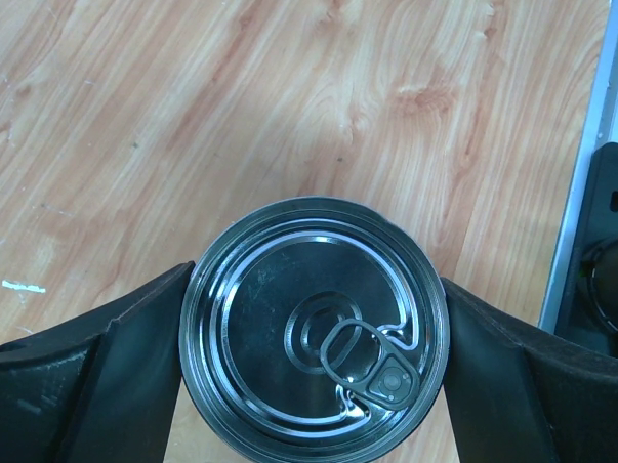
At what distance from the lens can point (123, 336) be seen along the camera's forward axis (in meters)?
0.089

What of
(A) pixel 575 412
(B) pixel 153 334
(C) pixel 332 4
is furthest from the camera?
(C) pixel 332 4

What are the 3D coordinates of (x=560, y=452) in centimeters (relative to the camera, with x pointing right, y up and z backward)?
(4.3, -3.8, -6.7)

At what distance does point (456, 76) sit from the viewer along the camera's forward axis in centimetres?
28.8

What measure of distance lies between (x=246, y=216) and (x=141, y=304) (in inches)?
1.58

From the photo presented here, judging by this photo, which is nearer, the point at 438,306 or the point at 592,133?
the point at 438,306

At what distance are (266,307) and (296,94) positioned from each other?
198 mm

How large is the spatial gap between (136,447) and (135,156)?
0.206 metres

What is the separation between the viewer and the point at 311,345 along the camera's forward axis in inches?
4.74

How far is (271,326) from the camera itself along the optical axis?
12.0cm

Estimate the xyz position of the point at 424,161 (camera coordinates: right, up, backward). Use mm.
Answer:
(78, 47, -268)

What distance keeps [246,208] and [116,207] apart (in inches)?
3.20

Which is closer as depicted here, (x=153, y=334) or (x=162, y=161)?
(x=153, y=334)

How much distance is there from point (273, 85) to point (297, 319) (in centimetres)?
20.6

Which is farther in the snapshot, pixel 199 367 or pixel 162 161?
pixel 162 161

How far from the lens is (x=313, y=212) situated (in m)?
0.128

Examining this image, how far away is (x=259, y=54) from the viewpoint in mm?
288

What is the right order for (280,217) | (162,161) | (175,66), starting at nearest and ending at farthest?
1. (280,217)
2. (162,161)
3. (175,66)

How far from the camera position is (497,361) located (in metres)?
0.090

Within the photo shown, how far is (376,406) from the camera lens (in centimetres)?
11.4

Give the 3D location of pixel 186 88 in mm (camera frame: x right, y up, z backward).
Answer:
(-85, 99, -278)

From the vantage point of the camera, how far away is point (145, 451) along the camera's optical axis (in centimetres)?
10.2

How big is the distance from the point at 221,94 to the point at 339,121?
8.4cm
